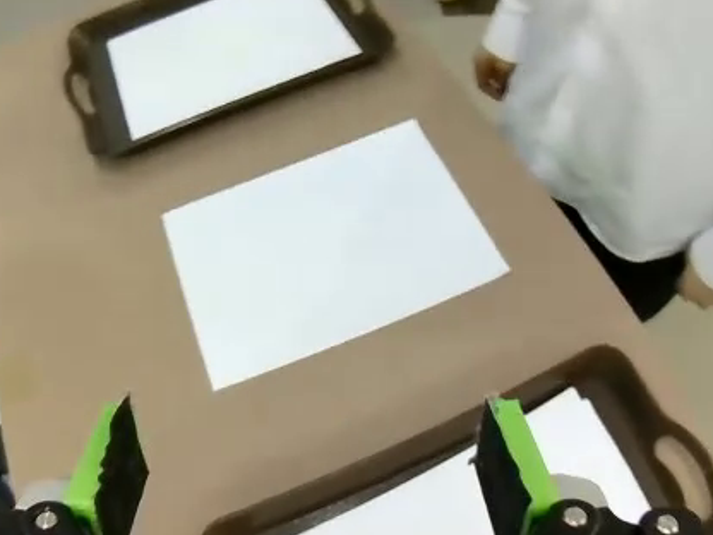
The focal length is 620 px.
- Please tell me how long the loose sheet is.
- Probably 11.7 inches.
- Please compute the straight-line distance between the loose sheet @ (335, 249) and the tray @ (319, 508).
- ~9.7 inches
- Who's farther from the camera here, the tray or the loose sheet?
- It's the loose sheet.
